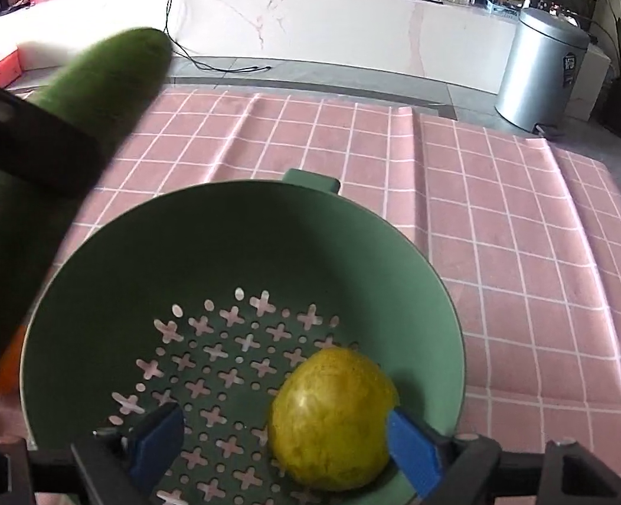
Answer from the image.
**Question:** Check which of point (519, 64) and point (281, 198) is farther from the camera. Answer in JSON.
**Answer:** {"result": "point (519, 64)"}

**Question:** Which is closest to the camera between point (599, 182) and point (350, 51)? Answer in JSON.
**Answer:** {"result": "point (599, 182)"}

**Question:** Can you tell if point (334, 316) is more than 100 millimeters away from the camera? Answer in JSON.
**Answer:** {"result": true}

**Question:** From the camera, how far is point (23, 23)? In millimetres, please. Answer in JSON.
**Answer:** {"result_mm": 1447}

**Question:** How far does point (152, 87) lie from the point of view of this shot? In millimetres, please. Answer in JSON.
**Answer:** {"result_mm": 130}

